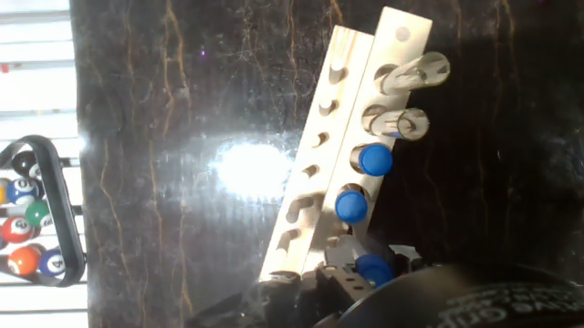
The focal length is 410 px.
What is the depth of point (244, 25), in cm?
37.2
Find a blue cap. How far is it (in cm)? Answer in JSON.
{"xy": [376, 158], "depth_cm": 26.1}
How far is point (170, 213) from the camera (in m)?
0.378
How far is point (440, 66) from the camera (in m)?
0.205
